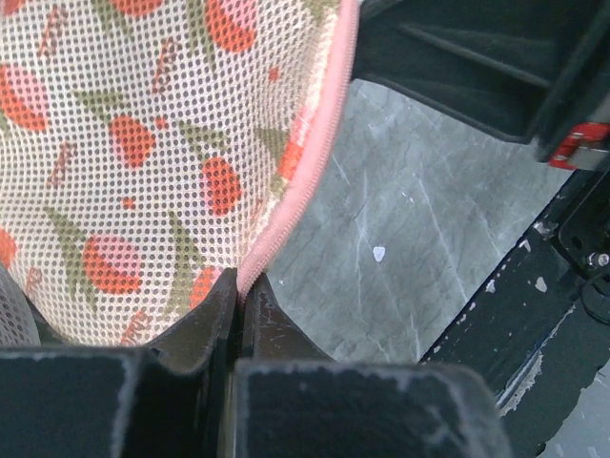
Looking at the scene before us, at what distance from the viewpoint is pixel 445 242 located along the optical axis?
295 mm

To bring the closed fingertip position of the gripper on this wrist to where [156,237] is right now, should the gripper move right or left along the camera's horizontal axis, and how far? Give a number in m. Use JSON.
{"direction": "left", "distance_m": 0.037}

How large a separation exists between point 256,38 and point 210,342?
0.109m

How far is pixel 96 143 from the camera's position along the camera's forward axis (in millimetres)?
164

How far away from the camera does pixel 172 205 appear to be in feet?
0.525

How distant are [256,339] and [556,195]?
0.312 m

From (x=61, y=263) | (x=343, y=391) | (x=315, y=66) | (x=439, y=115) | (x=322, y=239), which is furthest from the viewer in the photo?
(x=439, y=115)

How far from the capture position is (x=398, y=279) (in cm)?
28.4

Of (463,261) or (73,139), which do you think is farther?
(463,261)

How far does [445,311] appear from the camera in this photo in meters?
0.294

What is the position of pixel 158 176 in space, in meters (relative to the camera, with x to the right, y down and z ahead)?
(-0.059, -0.021, 0.160)

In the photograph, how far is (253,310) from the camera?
10.3cm

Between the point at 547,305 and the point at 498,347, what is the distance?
1.99 inches

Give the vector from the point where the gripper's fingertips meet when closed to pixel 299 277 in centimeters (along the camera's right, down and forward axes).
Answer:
(1.7, 1.2, 11.6)

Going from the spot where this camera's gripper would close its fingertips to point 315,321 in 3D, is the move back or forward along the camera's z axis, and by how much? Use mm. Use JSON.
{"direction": "forward", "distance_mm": 119}

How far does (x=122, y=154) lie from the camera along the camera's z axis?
0.162 meters

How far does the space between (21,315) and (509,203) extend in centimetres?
32.1

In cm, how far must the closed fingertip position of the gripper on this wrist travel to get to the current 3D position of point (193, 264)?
2.3

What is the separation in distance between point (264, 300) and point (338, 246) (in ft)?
0.542

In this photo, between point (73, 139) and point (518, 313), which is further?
point (518, 313)

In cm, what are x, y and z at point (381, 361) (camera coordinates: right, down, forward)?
(5.0, 8.8, 27.9)

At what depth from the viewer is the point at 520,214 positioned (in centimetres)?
31.3

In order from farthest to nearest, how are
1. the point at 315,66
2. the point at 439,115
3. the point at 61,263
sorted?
the point at 439,115, the point at 61,263, the point at 315,66

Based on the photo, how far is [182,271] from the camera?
152 millimetres

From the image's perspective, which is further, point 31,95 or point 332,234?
point 332,234

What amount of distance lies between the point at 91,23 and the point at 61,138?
0.159ft

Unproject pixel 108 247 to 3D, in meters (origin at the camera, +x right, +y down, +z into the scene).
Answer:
(-0.078, 0.007, 0.156)
